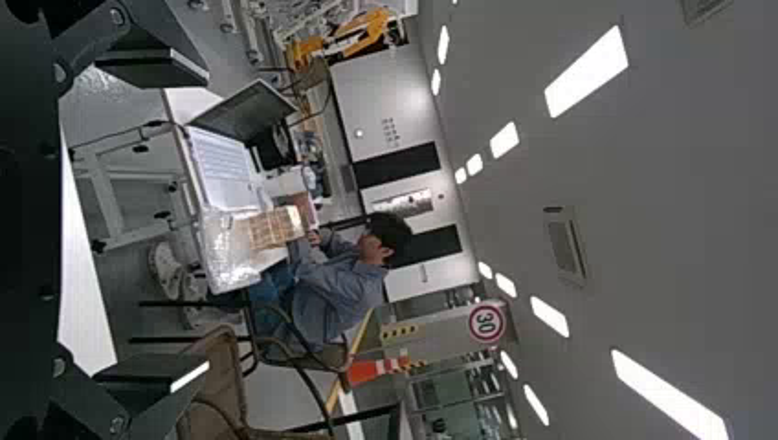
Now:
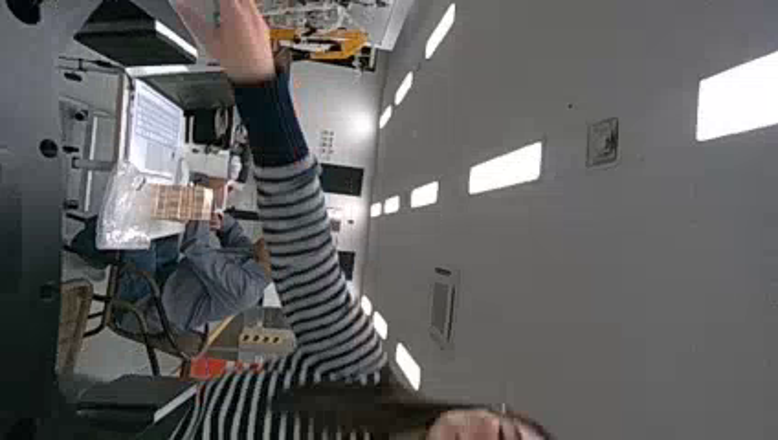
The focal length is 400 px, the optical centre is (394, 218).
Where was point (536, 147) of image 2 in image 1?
[613, 35]
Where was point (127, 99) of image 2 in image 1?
[187, 148]
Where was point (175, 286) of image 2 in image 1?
[301, 308]
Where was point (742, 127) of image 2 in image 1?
out of view
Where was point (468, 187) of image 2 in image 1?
[549, 112]
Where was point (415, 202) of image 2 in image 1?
[497, 151]
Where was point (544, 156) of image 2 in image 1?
[626, 40]
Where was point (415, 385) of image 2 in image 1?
[564, 333]
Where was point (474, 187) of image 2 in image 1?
[556, 109]
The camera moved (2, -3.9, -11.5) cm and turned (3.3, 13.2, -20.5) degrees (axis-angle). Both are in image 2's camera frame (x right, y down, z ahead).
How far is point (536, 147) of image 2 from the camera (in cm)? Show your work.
Same point in image 1: (613, 35)
Lens distortion: small
Without the rotation = (613, 35) rotated by (-3.3, -13.2, 20.5) degrees = (543, 141)
Disparity in x = 543 - 536 = 7 px, too small to triangulate
Depth by eye ≈ 287.9 cm
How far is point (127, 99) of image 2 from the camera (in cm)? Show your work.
Same point in image 1: (187, 148)
Lens distortion: small
Without the rotation = (187, 148) rotated by (-3.3, -13.2, 20.5) degrees = (100, 67)
Disparity in y = 67 - 99 = -32 px
Pixels from centre = 67 - 218 = -151 px
Depth = (focal length · move down - pixels from centre · move ahead) / disparity = (400 · (-3.9) - (-151) · (-11.5)) / (-32) = (-1560 - 1736.5) / (-32) = -3296.5 / (-32) = 103.0 cm
